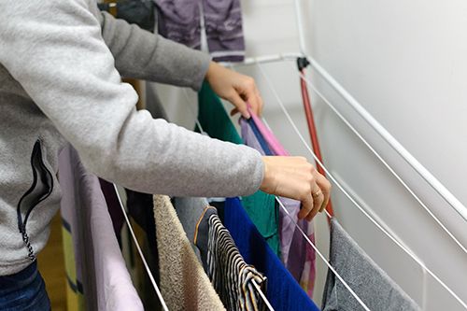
Q: I need to know which is nearer the camera, the zipper on sweatshirt near [34, 194] or the teal green garment near [228, 133]. Answer in JSON.
A: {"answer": "zipper on sweatshirt"}
Q: Work out how far the beige towel near [180, 264] is from the camera's viewpoint. [feet] Answer in JSON.
A: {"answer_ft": 4.9}
Q: Would you say the sweatshirt sleeve near [152, 54] or the navy blue garment near [264, 261] is farther from the camera? Answer in JSON.
A: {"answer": "sweatshirt sleeve"}
Q: How long is the zipper on sweatshirt near [34, 194] at its longest point, in feet? Answer in JSON.
A: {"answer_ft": 0.6}
